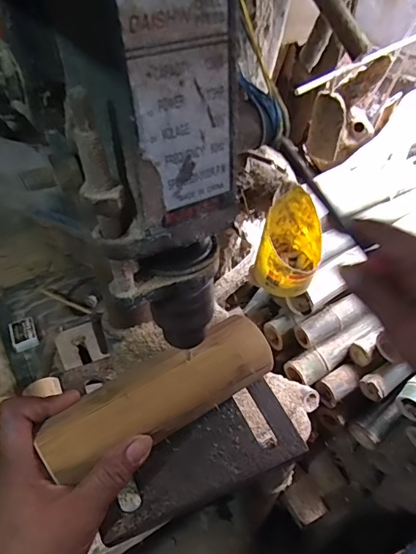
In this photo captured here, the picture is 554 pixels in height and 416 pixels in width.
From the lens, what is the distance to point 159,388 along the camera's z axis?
11.94 inches

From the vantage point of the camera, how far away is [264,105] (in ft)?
0.847

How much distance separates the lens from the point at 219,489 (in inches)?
11.70

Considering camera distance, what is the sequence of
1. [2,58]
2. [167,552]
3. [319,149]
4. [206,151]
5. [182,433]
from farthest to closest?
[167,552]
[319,149]
[182,433]
[2,58]
[206,151]

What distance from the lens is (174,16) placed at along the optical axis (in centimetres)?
16.1

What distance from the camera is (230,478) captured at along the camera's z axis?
300 mm

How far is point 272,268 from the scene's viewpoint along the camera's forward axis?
0.618m

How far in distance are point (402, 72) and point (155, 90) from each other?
1913 mm

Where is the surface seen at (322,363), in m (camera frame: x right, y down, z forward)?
(0.200, 0.152, 0.728)

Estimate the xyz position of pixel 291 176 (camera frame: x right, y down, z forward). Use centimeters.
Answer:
(24.4, -28.0, 127.1)

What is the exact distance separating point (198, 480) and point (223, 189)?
21.0 centimetres

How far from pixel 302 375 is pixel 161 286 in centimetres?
55.8

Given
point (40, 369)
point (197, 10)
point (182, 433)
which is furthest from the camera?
point (40, 369)

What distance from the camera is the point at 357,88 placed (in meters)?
1.161

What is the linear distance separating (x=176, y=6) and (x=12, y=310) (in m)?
0.701

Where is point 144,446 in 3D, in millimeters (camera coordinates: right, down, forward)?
(-43, 115, 283)

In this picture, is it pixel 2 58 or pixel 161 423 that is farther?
pixel 161 423

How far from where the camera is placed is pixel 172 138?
0.608ft

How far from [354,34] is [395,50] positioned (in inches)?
49.16

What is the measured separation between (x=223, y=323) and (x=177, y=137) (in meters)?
0.180

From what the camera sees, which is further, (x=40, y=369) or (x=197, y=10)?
(x=40, y=369)

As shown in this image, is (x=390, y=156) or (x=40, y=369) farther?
(x=390, y=156)

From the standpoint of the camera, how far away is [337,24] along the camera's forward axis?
567 millimetres
